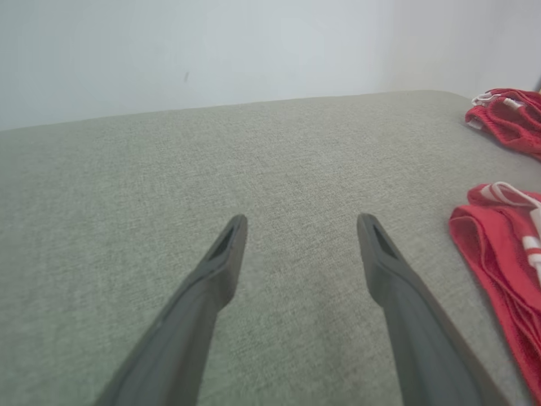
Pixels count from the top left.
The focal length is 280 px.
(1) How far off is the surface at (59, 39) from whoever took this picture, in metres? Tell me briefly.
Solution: Maybe 0.373 m.
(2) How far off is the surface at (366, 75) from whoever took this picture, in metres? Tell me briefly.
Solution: Maybe 0.588 m.
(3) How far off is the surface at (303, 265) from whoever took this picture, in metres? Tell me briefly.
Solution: Maybe 0.141 m.
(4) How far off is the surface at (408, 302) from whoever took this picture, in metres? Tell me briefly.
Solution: Maybe 0.067 m.
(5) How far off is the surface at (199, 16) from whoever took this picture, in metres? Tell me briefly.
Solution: Maybe 0.421 m.
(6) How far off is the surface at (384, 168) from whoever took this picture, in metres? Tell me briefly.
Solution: Maybe 0.216 m.
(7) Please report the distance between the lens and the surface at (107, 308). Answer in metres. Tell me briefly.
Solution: Estimated at 0.120 m.
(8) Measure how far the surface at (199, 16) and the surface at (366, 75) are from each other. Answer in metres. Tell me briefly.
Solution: It comes to 0.354 m.
